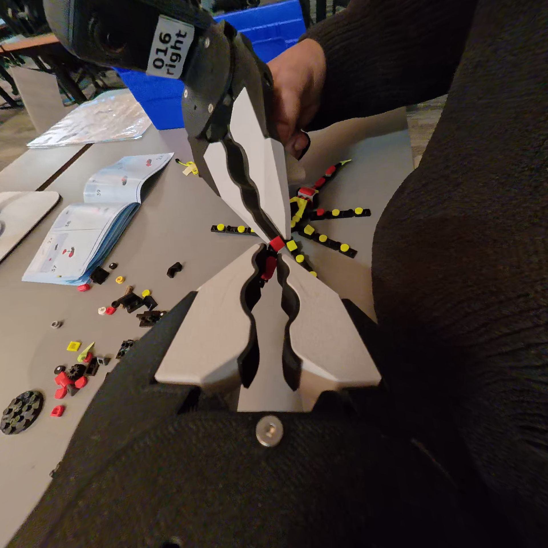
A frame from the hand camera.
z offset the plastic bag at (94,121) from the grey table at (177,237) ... 25 centimeters.
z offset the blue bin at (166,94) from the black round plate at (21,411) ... 20 centimeters.
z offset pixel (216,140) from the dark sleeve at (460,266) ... 5 centimeters.
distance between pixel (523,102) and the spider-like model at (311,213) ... 16 centimeters.
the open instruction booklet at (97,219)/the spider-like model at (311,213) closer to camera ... The spider-like model.
